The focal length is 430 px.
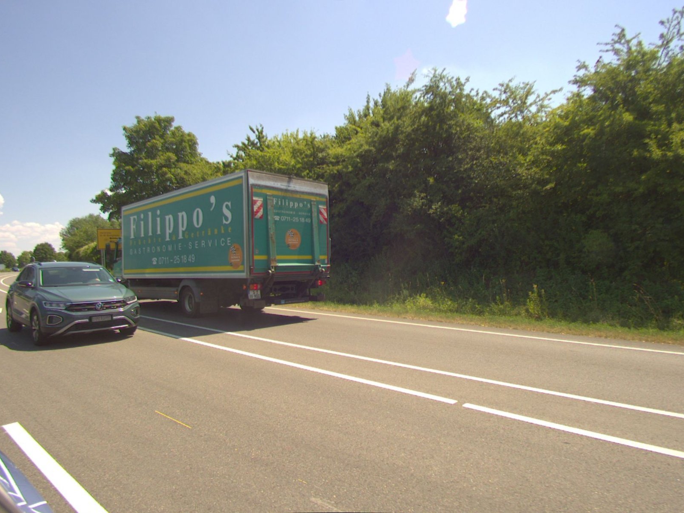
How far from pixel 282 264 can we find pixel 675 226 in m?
9.82

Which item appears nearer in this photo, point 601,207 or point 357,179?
point 357,179

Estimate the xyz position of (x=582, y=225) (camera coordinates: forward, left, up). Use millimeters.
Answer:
(12468, -7006, 874)

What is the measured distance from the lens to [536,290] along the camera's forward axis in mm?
10642

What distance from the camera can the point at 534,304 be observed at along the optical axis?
11.2 meters

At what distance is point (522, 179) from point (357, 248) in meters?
6.76

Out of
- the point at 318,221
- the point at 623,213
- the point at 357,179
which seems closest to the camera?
the point at 318,221

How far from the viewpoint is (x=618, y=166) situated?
12.1m

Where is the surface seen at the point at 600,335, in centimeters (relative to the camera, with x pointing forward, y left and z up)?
(819, -496, -147)

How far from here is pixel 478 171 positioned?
1601 cm

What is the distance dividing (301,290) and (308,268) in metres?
0.50

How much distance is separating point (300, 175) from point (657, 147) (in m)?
8.64

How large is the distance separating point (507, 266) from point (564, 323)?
14.7ft

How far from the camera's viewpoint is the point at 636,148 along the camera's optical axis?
456 inches

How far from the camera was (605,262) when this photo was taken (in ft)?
38.9

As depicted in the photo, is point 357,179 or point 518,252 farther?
point 518,252

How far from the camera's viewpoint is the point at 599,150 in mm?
12352

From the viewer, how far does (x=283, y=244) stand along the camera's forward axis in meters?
8.76

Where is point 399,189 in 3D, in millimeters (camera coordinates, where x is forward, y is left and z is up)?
(16497, -2207, 2511)

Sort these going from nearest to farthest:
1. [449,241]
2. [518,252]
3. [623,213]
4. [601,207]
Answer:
[623,213]
[601,207]
[518,252]
[449,241]

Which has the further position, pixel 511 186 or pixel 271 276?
pixel 511 186

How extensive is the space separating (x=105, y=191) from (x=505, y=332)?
33525 millimetres

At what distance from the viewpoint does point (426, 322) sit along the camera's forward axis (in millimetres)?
10685
